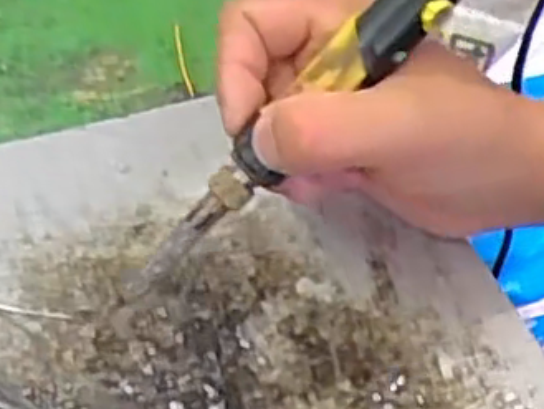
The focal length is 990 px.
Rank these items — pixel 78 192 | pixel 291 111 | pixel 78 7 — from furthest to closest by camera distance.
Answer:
1. pixel 78 7
2. pixel 78 192
3. pixel 291 111

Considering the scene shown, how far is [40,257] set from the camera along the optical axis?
0.365m

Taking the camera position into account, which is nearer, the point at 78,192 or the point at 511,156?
the point at 511,156

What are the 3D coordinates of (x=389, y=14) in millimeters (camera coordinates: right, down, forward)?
(35, -57, 293)

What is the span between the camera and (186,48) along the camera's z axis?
475mm

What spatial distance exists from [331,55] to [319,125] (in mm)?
29

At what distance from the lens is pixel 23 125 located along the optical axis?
1.436 feet

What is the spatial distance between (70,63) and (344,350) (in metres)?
0.215

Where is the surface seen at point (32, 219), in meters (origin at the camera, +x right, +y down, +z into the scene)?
(-0.086, 0.005, 0.378)

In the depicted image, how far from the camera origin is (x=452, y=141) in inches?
11.35

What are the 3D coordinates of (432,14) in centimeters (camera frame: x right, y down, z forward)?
(4.7, -5.6, 29.0)

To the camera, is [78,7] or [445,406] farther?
[78,7]

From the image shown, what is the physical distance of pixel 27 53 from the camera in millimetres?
477

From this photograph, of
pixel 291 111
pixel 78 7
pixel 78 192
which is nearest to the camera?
pixel 291 111

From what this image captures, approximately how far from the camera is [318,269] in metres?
0.350

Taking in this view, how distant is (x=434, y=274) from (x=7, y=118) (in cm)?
20.3

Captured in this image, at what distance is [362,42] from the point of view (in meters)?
0.297

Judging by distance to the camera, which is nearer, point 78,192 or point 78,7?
point 78,192

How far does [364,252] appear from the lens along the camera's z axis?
13.87 inches

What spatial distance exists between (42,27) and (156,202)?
155 mm

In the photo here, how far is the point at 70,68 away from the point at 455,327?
228mm

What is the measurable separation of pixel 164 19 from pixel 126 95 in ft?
0.206

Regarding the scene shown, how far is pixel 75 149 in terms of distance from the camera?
40.4 centimetres
